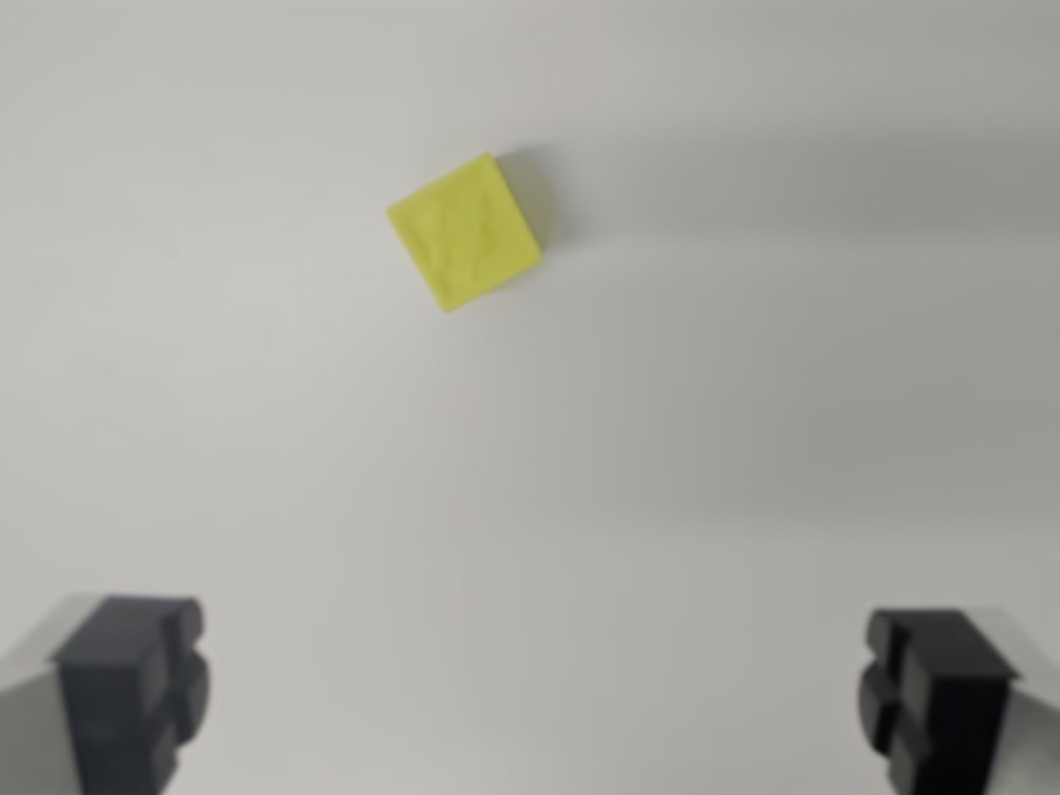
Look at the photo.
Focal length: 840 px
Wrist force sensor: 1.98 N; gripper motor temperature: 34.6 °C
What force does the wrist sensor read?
1.98 N
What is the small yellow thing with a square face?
It looks like a yellow cube or block.
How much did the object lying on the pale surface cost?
The photo can't show what it cost, so I can't tell.
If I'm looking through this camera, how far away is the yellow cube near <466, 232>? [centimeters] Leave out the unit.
38.5
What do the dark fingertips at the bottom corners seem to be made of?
Dark plastic or rubber, it seems.
